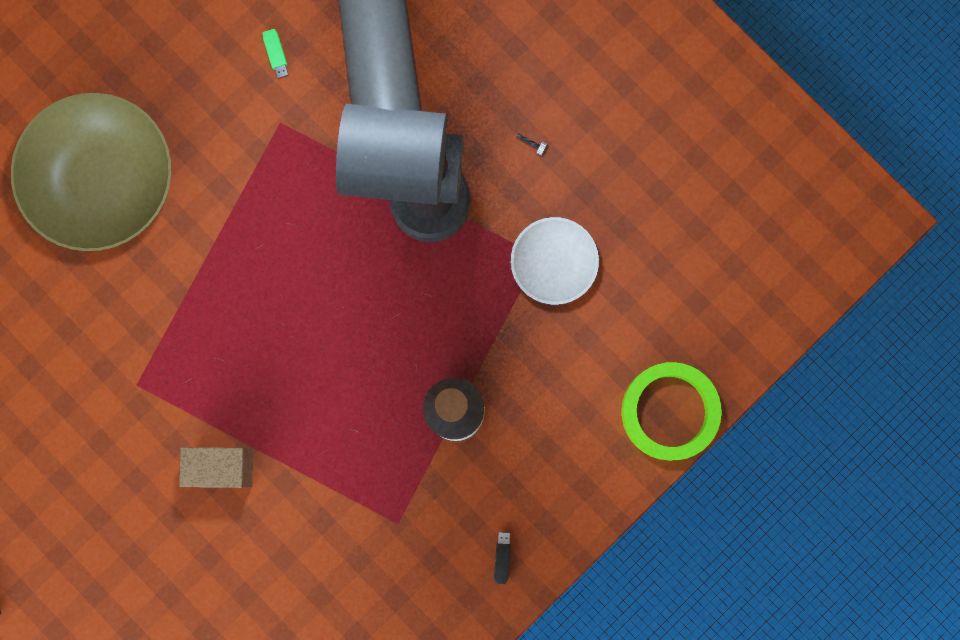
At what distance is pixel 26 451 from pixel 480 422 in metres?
0.509

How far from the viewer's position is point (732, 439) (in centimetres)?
227.3

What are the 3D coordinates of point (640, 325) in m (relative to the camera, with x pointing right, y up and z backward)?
(0.174, -0.006, -1.555)

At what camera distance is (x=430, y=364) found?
1.551m

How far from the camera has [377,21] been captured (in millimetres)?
1049

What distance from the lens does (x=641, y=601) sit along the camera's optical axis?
2.249m

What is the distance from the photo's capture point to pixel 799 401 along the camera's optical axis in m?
2.278

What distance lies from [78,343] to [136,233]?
0.461 feet

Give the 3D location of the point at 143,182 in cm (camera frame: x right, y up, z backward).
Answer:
(-36.7, 15.0, -156.8)

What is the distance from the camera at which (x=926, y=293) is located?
229.4cm

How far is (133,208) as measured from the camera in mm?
1563

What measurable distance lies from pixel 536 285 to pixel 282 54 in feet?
1.238

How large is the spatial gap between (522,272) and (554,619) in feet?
2.861

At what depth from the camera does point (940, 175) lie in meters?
2.313

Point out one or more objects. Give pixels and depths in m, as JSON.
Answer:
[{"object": "USB stick", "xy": [275, 53], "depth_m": 1.578}, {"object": "box", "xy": [216, 467], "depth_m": 1.476}]
